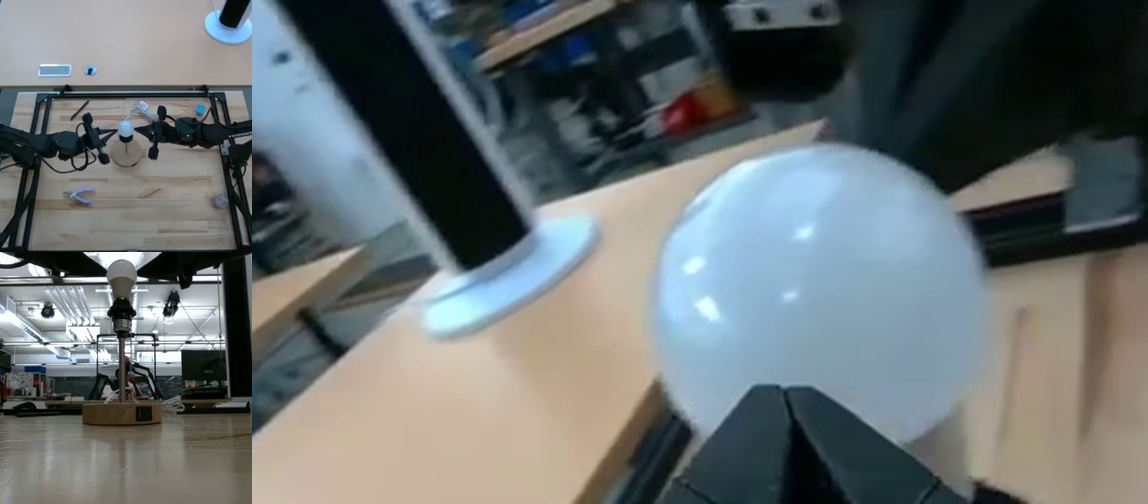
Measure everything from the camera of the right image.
[request] Calculate the tool-frame translation, excluding approach, that aligns the gripper with the globe at (820,315). In cm, please. Round it.
[reply] right 1; up 1
[request] How far does the hand have to reach forward to get level with the globe at (820,315) (cm)? Round it.
[reply] 1
